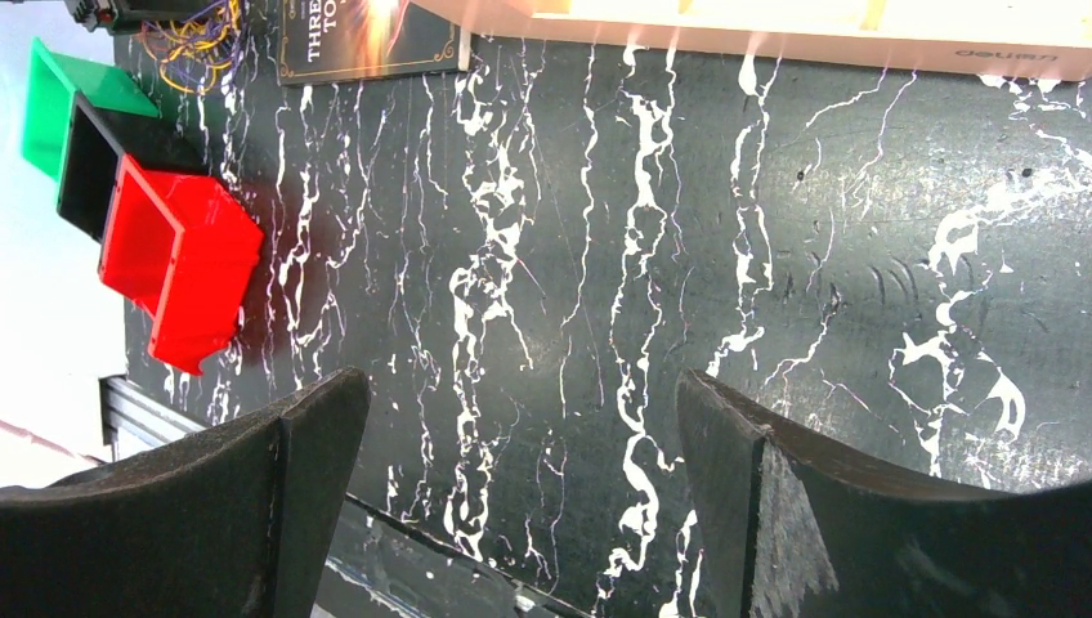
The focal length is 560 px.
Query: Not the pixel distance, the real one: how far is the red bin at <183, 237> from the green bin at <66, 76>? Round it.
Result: Approx. 27 cm.
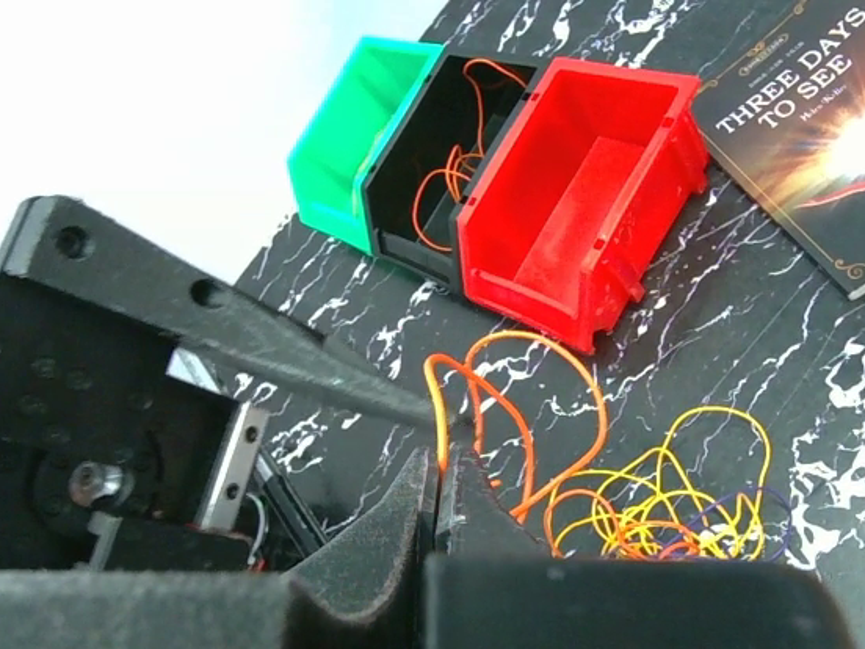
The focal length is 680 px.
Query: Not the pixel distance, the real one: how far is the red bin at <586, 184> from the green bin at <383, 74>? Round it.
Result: Approx. 25 cm.
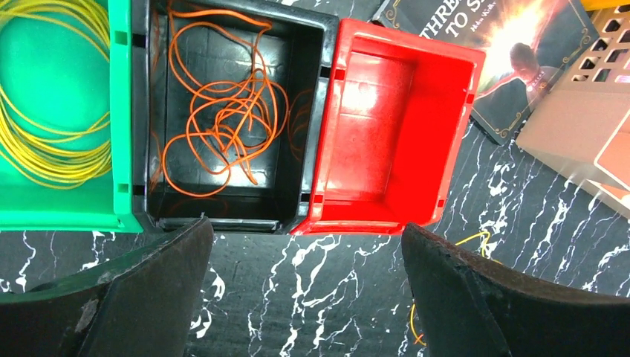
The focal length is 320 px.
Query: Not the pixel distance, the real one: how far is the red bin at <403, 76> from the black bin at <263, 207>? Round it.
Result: Approx. 18 cm.
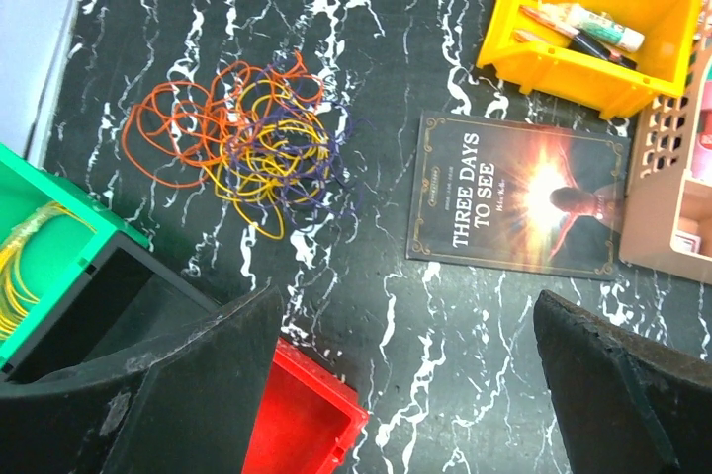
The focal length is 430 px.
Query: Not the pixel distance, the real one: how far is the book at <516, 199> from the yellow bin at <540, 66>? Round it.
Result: Approx. 12 cm.
